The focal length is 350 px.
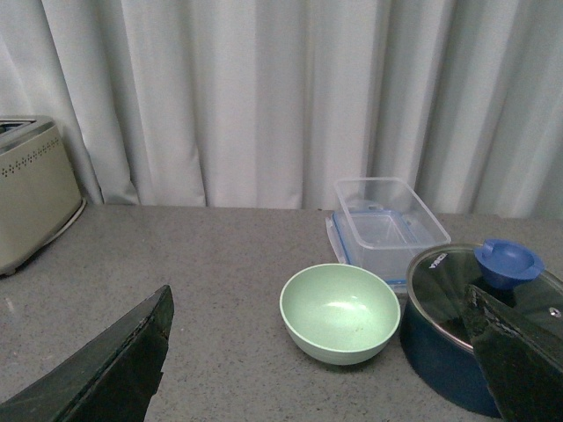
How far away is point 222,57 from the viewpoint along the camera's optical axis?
0.549 meters

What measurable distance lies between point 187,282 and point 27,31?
458 millimetres

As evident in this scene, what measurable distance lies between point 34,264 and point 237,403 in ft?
1.353

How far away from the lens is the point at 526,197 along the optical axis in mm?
647

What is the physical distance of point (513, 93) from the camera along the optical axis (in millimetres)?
597

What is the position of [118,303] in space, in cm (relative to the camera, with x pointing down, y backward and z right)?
(12.0, -47.3, -22.2)

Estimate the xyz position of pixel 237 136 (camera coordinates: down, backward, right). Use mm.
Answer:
(-138, -617, -77)

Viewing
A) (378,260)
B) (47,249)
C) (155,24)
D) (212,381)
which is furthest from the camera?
(47,249)

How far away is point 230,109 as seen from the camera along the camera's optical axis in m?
0.591

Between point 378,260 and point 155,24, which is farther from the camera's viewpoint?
point 155,24

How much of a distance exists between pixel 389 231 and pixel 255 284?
26.6 centimetres

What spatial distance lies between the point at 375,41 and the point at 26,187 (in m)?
0.580

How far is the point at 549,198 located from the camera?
65.5 cm

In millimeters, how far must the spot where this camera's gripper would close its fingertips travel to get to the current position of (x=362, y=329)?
348

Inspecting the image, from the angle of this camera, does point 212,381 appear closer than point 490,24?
Yes

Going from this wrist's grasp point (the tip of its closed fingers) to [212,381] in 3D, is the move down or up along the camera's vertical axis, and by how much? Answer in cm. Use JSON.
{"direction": "down", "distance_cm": 15.6}

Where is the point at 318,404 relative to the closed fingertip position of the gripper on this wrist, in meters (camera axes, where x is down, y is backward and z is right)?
(0.168, -0.249, 0.029)

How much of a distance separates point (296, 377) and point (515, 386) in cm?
32.7

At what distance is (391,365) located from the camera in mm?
388

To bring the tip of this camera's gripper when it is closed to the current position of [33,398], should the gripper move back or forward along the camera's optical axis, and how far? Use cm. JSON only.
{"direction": "back", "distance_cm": 3.9}

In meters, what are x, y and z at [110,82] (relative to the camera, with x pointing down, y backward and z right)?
(-0.224, -0.583, -0.288)

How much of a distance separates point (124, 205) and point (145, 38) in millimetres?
327

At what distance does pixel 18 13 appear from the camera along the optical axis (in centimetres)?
51.8

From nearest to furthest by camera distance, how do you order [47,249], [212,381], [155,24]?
[212,381]
[155,24]
[47,249]

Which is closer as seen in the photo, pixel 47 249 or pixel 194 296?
pixel 194 296

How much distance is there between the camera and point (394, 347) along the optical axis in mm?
407

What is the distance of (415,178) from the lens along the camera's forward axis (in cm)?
67.5
